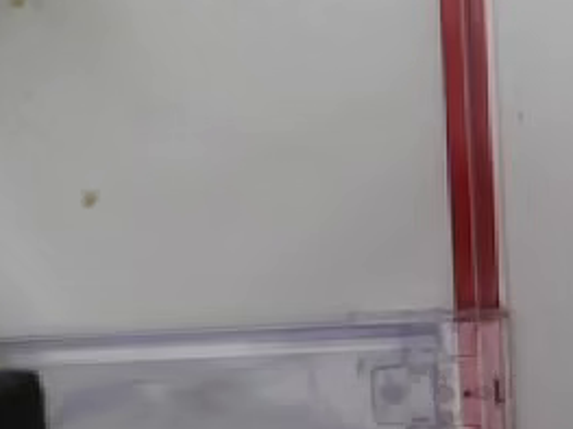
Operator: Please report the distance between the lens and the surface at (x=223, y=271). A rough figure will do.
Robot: 25 centimeters
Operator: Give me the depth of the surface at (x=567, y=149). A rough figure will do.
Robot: 23 centimeters
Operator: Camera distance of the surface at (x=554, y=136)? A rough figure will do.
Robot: 23 centimeters
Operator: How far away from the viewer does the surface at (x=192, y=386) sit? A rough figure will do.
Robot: 25 centimeters
